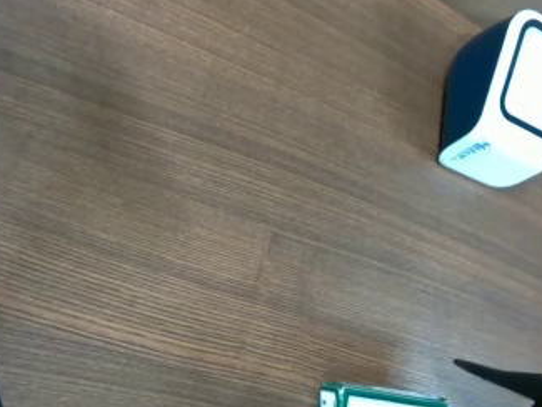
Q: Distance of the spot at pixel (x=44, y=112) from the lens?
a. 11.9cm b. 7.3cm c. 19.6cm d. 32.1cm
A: d
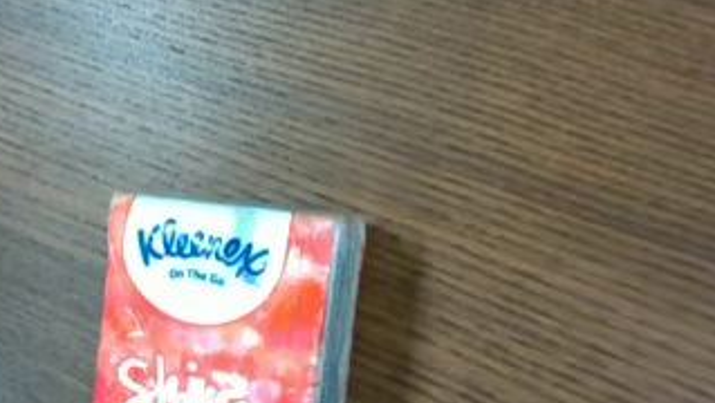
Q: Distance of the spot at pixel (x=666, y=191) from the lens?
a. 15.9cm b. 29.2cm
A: a
